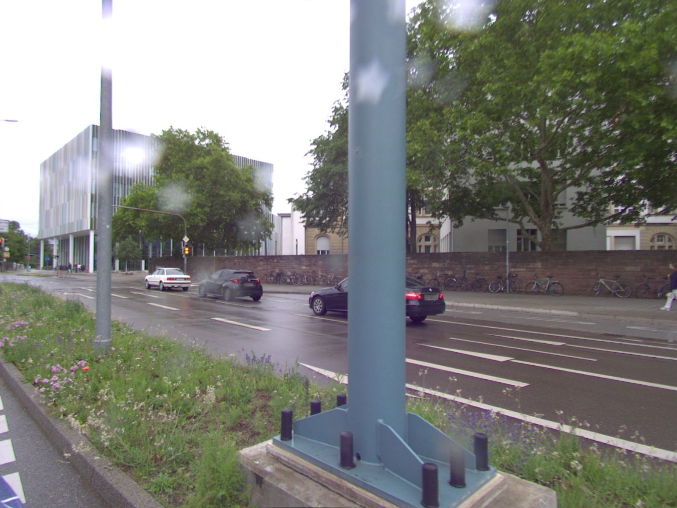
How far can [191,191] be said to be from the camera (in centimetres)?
3833

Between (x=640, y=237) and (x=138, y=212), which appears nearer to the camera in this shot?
(x=138, y=212)

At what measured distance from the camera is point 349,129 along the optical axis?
2287 millimetres

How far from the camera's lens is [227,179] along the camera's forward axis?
43.8m

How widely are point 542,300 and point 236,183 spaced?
30.9 meters

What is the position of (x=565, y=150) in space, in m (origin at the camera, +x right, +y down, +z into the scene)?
(14.32, -6.35, 27.73)

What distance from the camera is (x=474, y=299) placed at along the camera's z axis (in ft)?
65.0

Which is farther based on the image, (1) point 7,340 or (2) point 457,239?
(2) point 457,239

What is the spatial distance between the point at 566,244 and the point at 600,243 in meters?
2.12

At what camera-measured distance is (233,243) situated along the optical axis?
158 feet

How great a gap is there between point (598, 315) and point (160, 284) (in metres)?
21.8

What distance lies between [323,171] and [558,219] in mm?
14629

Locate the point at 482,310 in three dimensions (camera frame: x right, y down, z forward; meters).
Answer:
(5.76, 2.22, 17.46)

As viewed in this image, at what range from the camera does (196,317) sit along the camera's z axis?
40.7ft

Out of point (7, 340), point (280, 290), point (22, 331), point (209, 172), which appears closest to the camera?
point (7, 340)

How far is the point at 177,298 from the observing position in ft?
81.9

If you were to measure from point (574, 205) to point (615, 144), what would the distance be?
1186 centimetres

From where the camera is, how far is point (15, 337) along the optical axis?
6.81 meters

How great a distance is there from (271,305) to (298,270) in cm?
1377

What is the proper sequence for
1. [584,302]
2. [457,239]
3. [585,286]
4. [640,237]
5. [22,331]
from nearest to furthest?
[22,331]
[584,302]
[585,286]
[457,239]
[640,237]

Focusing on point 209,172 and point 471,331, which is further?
point 209,172

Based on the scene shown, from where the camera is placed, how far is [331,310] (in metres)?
14.0

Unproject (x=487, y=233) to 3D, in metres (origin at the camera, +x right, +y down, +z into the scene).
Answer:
(11.19, -1.51, 32.84)
